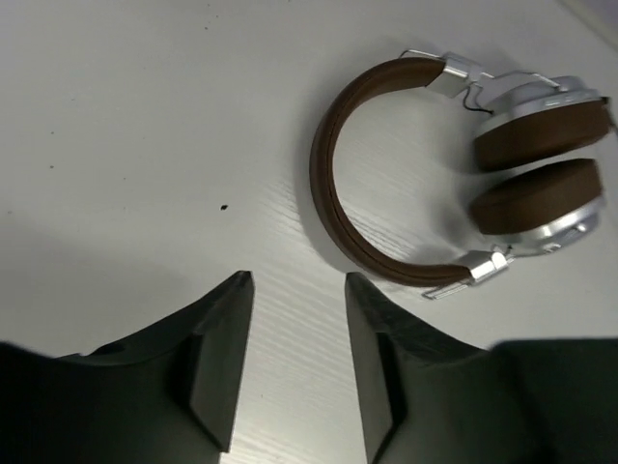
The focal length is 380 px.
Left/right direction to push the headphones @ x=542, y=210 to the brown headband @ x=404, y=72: left.
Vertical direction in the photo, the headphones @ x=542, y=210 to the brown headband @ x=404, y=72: up.
